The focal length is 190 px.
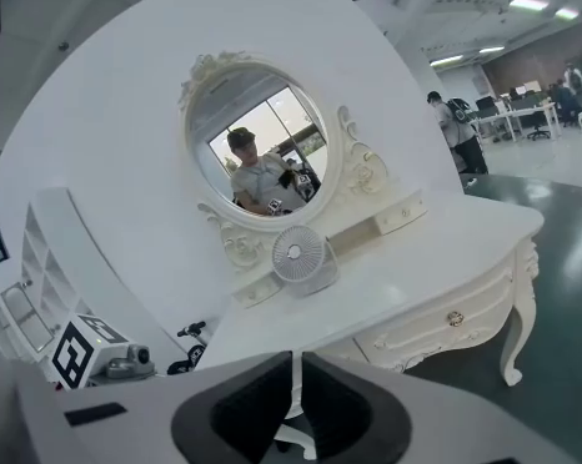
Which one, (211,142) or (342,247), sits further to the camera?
(211,142)

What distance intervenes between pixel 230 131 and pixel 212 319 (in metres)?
0.83

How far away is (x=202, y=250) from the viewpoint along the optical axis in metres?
0.76

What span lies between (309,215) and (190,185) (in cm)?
45.6

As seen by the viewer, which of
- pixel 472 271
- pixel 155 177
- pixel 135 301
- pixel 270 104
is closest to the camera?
pixel 472 271

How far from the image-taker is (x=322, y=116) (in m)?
0.58

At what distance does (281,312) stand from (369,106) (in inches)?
28.63

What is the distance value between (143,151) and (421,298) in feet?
3.56

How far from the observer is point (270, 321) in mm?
485

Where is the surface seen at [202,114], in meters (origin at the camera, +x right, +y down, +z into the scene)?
(-0.322, -0.442, 0.630)

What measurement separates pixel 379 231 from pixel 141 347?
1.998 ft

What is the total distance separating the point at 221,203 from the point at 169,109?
1.558 ft

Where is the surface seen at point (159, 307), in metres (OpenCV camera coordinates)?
(-0.739, 0.391, 0.879)

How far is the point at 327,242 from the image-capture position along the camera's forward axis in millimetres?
466

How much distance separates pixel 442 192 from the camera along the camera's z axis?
1.855 ft

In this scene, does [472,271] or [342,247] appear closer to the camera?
[472,271]

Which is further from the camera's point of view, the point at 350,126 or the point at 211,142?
the point at 211,142

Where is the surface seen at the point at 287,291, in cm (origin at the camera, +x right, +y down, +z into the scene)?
(-1.1, 19.2, 59.2)

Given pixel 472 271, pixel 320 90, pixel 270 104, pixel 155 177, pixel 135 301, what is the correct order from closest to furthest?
pixel 472 271
pixel 320 90
pixel 270 104
pixel 155 177
pixel 135 301

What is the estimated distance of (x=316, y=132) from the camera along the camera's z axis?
647 mm

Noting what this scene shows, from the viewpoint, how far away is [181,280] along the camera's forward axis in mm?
810

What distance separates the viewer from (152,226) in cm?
77.2

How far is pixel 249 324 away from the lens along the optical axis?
536 mm
